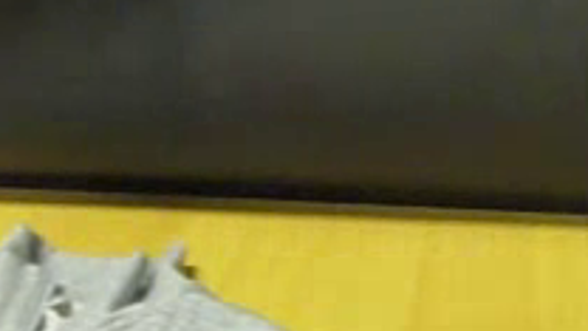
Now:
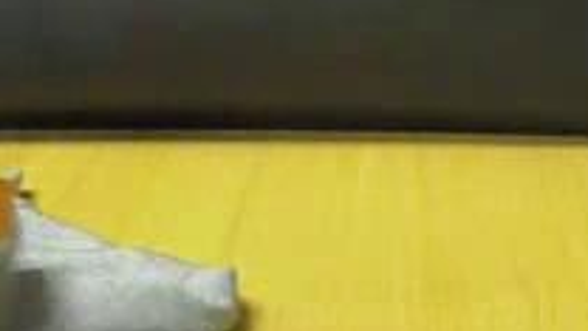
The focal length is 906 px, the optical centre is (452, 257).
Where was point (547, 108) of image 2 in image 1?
out of view
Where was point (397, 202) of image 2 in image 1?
[585, 292]
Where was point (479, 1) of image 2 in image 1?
out of view
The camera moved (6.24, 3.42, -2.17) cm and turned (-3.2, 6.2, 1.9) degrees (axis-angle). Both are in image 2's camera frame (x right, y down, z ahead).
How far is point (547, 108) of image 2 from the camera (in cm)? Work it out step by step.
In image 1: out of view, so can't triangulate
Depth ≈ 73.0 cm
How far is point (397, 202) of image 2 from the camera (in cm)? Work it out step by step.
In image 1: (585, 292)
Lens distortion: too large to triangulate
Depth ≈ 62.9 cm
